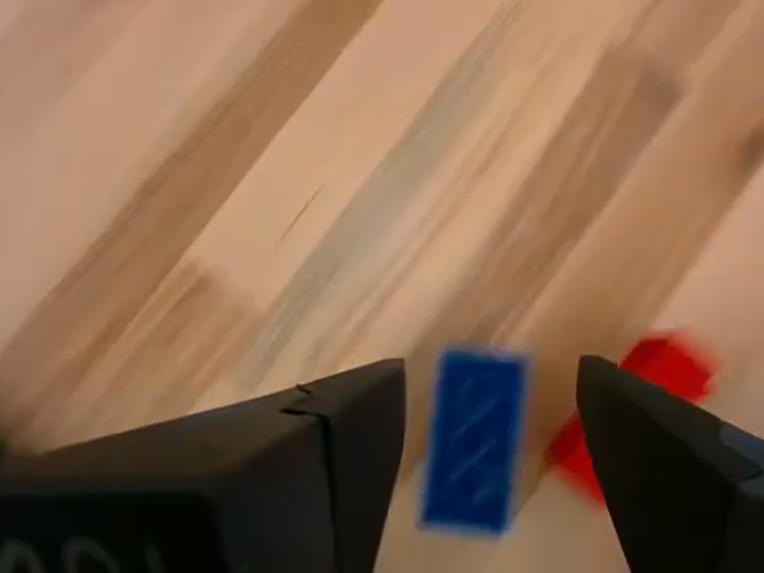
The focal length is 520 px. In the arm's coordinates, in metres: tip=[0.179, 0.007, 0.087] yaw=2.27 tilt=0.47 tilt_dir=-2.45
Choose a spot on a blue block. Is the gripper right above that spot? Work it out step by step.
Blue block: at (473, 438)
Where the gripper would land: (471, 368)
Offset right in the image ≈ 0.001 m
Offset up in the image ≈ -0.025 m
Image right, in the arm's axes = (cos(yaw), sin(yaw)) = (cos(2.27), sin(2.27)) = (-0.644, 0.765)
Image up, in the arm's axes = (-sin(yaw), cos(yaw)) = (-0.765, -0.644)
Move = offset right · image right + offset up · image up = 0.001 · (-0.644, 0.765) + (-0.025) · (-0.765, -0.644) = (0.018, 0.017) m
Target = tip + move = (0.179, 0.007) + (0.018, 0.017) = (0.197, 0.024) m
Length of the move = √(0.018² + 0.017²) = 0.025 m
Lined up (within 0.02 m)? 0.025 ≥ 0.02, so no
